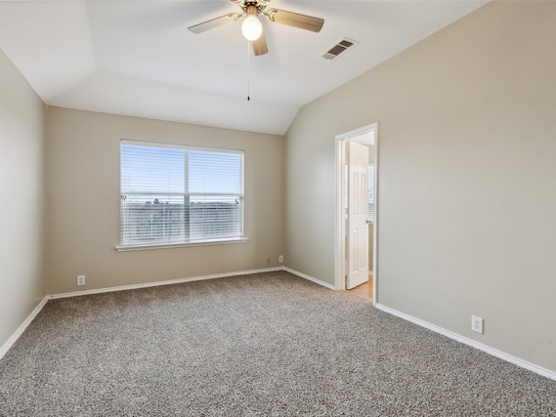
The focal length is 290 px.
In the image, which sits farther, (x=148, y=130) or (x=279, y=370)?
(x=148, y=130)

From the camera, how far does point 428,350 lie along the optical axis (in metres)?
2.39

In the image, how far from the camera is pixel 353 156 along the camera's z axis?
13.4ft

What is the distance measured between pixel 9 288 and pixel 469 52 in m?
4.45

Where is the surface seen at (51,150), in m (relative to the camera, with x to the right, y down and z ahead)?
(-2.88, -0.73, 3.64)

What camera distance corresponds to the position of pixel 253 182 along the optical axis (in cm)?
500

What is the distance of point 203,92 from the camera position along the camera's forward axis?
3994mm

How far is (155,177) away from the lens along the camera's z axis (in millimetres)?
4294

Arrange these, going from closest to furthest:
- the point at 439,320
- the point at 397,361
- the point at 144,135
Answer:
the point at 397,361 < the point at 439,320 < the point at 144,135

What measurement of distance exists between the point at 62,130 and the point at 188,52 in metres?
2.08

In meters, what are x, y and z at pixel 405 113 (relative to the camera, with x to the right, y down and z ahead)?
(1.34, -1.00, 3.02)

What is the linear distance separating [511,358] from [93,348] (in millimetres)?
3367

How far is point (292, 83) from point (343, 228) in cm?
208

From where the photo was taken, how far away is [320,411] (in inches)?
66.4

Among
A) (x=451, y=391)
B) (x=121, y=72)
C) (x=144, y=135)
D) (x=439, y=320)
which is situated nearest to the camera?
(x=451, y=391)

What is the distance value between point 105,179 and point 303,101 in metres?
3.09

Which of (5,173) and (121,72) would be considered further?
(121,72)

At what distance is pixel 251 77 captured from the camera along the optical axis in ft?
11.8

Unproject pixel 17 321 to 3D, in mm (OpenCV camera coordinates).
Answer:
(-2409, 1046, 2645)

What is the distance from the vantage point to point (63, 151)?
3703 millimetres

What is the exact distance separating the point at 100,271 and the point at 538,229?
476 centimetres

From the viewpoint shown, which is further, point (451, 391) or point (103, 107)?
point (103, 107)

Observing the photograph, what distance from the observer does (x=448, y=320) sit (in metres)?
2.64
